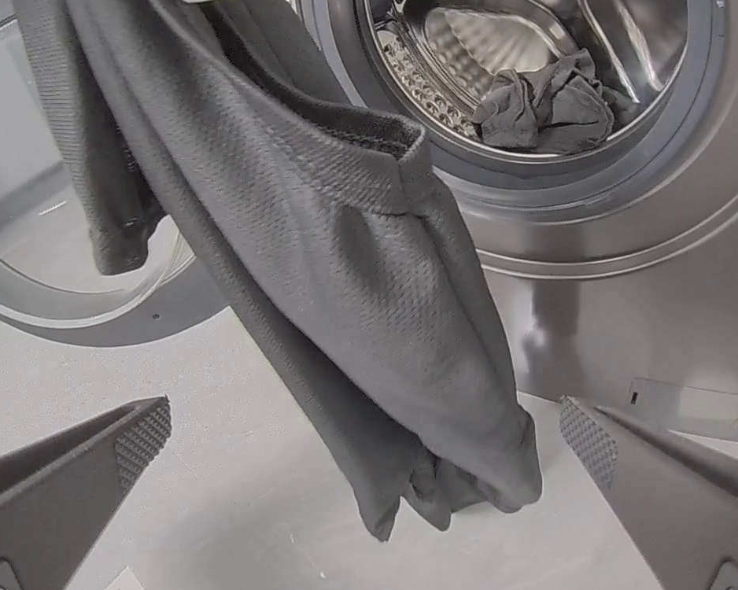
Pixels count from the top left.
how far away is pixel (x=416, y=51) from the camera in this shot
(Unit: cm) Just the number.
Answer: 56
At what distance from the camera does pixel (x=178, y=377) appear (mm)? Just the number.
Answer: 779
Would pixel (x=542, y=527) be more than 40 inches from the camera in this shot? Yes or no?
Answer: No
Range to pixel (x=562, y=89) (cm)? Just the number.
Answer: 37
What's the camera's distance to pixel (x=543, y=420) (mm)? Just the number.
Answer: 525
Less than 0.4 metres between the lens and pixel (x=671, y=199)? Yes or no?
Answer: Yes
